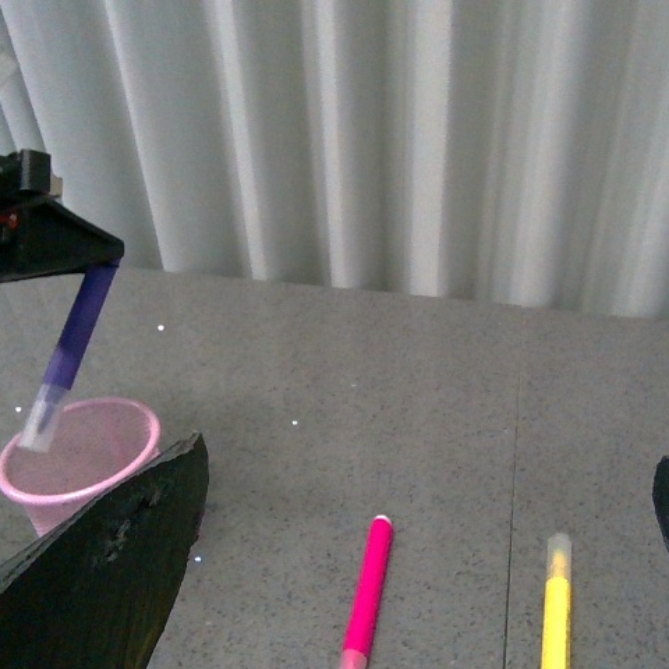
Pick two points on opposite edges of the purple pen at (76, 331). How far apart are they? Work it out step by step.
Real size ~ 11.6 cm
Edges: (32, 449), (102, 265)
Apparent size = sqrt((102 - 32)**2 + (449 - 265)**2) = 197 px
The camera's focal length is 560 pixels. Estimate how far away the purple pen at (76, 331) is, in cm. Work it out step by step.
Depth = focal length * real size / apparent size = 560 * 11.6 / 197 = 33.0 cm
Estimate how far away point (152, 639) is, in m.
0.08
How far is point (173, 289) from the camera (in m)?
0.73
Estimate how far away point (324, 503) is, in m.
0.41
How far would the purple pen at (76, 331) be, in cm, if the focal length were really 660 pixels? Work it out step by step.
Depth = focal length * real size / apparent size = 660 * 11.6 / 197 = 38.9 cm
